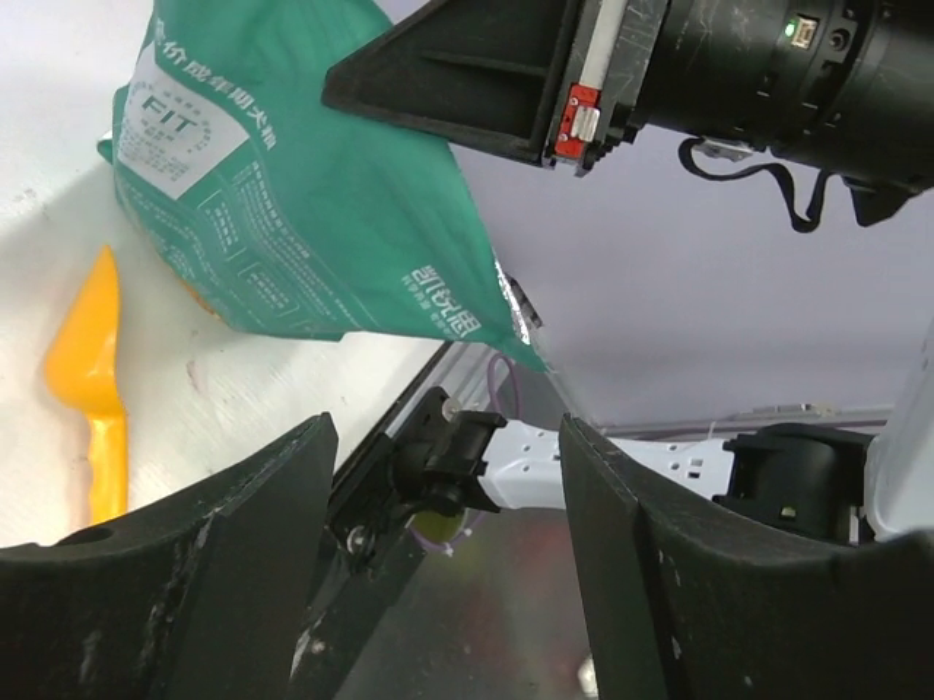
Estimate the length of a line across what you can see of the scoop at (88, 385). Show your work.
Physical span ≈ 4.2 cm
Opposite edges: (49, 388), (115, 384)
Span in pixels = √((115 - 49)² + (388 - 384)²) = 66 px
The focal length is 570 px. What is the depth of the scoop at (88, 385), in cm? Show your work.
Distance from the camera = focal length × physical span / span in pixels = 570 × 4.2 / 66 = 36.3 cm
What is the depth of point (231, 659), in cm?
8.5
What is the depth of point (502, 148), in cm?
18.3
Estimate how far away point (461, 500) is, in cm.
49.9
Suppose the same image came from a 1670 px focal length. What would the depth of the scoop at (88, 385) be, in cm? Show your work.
Distance from the camera = focal length × physical span / span in pixels = 1670 × 4.2 / 66 = 106.3 cm
